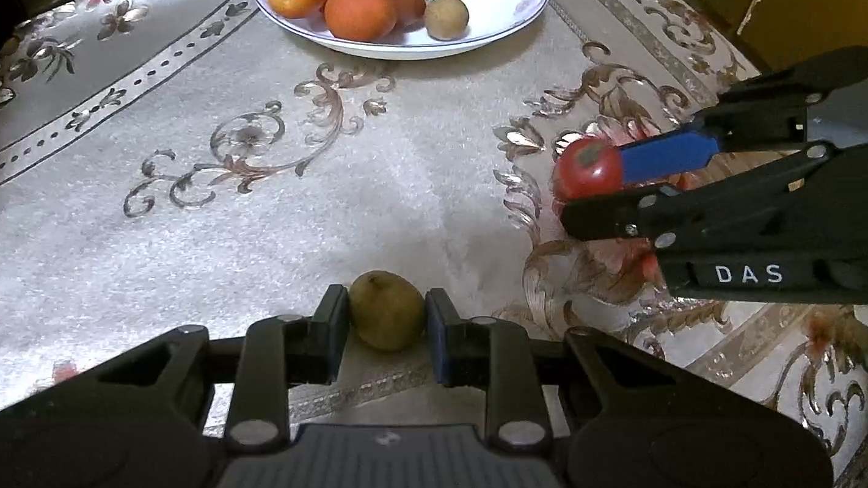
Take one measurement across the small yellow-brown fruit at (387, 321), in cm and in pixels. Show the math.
True size ≈ 2.7 cm
Opposite edges: (383, 271), (391, 353)
Size in the image = sqrt((391 - 383)^2 + (353 - 271)^2) = 82 px
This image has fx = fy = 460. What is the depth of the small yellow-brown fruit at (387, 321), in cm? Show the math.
Depth = focal length * true size / size in the image = 460 * 2.7 / 82 = 15.1 cm
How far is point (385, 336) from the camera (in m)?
0.140
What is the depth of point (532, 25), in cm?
26.4
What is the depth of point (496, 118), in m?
0.219
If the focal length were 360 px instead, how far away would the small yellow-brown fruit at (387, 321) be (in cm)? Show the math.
Depth = focal length * true size / size in the image = 360 * 2.7 / 82 = 11.9 cm
